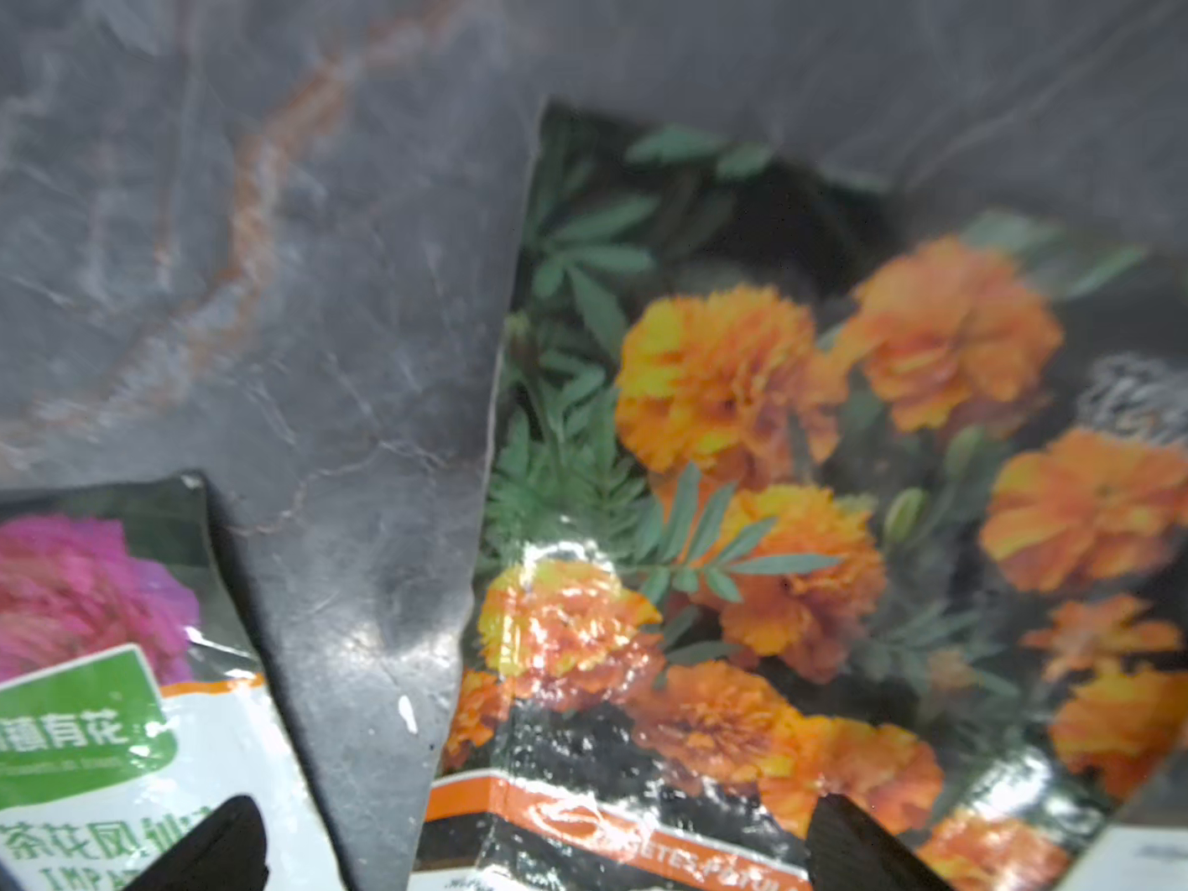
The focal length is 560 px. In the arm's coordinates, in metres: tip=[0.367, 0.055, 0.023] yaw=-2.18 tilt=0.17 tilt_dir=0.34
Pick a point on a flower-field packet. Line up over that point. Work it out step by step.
Flower-field packet: at (905, 459)
Where the gripper would land: (554, 750)
Gap right in the image ≈ 0.050 m
Gap up in the image ≈ 0.058 m
Image right, in the arm's axes = (cos(yaw), sin(yaw)) = (cos(-2.18), sin(-2.18)) = (-0.572, -0.820)
Image up, in the arm's axes = (-sin(yaw), cos(yaw)) = (0.820, -0.572)
Move = gap right * image right + gap up * image up = 0.050 * (-0.572, -0.820) + 0.058 * (0.820, -0.572) = (0.019, -0.074) m
Goal = tip + move = (0.367, 0.055) + (0.019, -0.074) = (0.386, -0.019) m
Length of the move = sqrt(0.019^2 + (-0.074)^2) = 0.076 m
Lined up before moving (within 0.02 m)? 0.076 >= 0.02, so no
